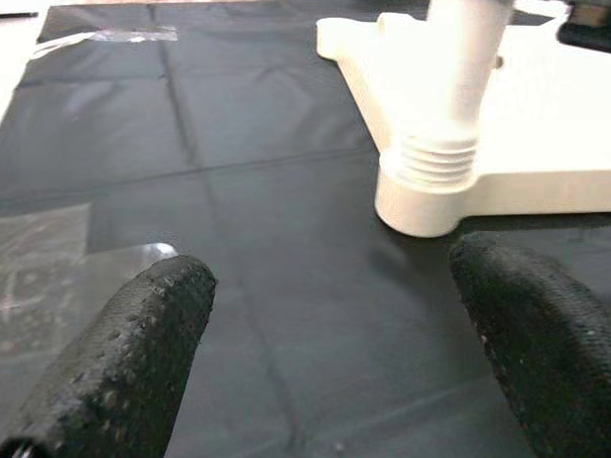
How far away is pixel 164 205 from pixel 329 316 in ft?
0.454

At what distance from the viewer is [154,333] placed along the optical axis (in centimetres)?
6.9

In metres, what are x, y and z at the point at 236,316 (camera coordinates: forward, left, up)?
(0.204, 0.035, -0.045)

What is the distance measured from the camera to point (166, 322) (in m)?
0.073

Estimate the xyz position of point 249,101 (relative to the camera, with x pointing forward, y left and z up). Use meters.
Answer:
(0.392, 0.054, 0.124)

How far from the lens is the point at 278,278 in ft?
0.737

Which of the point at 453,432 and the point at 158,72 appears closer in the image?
the point at 453,432

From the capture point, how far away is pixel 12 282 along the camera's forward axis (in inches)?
8.56

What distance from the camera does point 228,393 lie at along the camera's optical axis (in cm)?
17.4

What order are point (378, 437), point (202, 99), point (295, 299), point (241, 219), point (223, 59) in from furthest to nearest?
point (223, 59) → point (202, 99) → point (241, 219) → point (295, 299) → point (378, 437)

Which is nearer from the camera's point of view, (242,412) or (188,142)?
(242,412)

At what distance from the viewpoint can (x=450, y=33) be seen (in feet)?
0.623

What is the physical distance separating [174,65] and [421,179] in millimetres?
346

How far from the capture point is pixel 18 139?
32.8 centimetres

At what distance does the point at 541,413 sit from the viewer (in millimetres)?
69

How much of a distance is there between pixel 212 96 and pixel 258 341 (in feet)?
0.934

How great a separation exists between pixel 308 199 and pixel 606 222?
20.4 cm

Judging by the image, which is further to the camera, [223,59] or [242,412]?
[223,59]

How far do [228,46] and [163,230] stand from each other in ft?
1.153

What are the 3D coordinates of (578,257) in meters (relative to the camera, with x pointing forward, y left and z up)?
(0.243, -0.168, -0.017)

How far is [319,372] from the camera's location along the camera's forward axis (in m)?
0.183

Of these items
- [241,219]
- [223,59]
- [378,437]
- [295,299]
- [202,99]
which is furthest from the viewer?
[223,59]

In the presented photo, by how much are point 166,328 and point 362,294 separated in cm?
15.5
